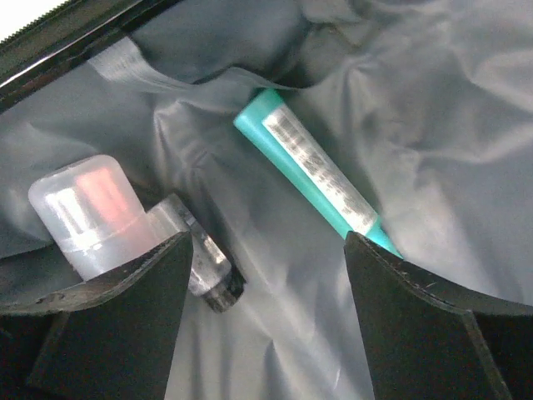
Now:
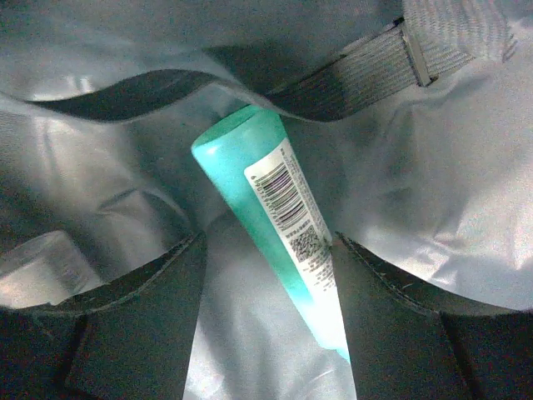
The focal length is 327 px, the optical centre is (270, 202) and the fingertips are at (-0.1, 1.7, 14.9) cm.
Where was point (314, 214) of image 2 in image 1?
[314, 145]
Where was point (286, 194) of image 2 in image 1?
[290, 132]
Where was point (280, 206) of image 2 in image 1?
[289, 140]
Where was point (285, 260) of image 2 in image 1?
[303, 176]
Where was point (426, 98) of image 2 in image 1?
[359, 60]
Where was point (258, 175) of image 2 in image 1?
[271, 124]
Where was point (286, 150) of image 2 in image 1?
[284, 108]
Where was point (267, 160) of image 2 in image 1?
[274, 115]
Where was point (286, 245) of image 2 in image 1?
[300, 165]
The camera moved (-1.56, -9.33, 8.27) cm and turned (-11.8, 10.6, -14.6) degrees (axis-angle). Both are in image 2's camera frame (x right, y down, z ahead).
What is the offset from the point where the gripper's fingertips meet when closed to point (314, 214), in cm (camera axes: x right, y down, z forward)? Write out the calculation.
Same point in image 1: (314, 145)
Lens distortion: small
With the camera's turn undone = (314, 145) rotated by (11.8, -10.6, 14.6) degrees = (277, 80)
Disparity in y = 80 - 214 = -134 px
Pixels from centre = 80 - 202 = -122 px
Depth = (focal length · move down - pixels from centre · move ahead) / disparity = (327 · (-9.33) - (-122) · 8.27) / (-134) = (-3050.91 - (-1008.94)) / (-134) = -2041.97 / (-134) = 15.2 cm
Right of the camera = (x - centre x) · depth / focal length = (314 - 270) · 15.2 / 327 = 2.0 cm
Down from the camera = (y - centre y) · depth / focal length = (214 - 202) · 15.2 / 327 = 0.6 cm
From the fingertips = (right, down, depth) - fingertips = (2.0, 0.6, 15.2) - (-0.1, 1.7, 14.9) = (2.1, -1.1, 0.3) cm
Would the fingertips close on that exact spot? maybe
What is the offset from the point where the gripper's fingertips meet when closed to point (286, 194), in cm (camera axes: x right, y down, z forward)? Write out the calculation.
Same point in image 1: (290, 132)
Lens distortion: small
With the camera's turn undone = (290, 132) rotated by (11.8, -10.6, 14.6) degrees = (256, 58)
Disparity in y = 58 - 194 = -136 px
Pixels from centre = 58 - 202 = -144 px
Depth = (focal length · move down - pixels from centre · move ahead) / disparity = (327 · (-9.33) - (-144) · 8.27) / (-136) = (-3050.91 - (-1190.88)) / (-136) = -1860.03 / (-136) = 13.7 cm
Right of the camera = (x - centre x) · depth / focal length = (286 - 270) · 13.7 / 327 = 0.7 cm
Down from the camera = (y - centre y) · depth / focal length = (194 - 202) · 13.7 / 327 = -0.3 cm
From the fingertips = (right, down, depth) - fingertips = (0.7, -0.3, 13.7) - (-0.1, 1.7, 14.9) = (0.8, -2.0, -1.2) cm
Would the fingertips close on that exact spot? no
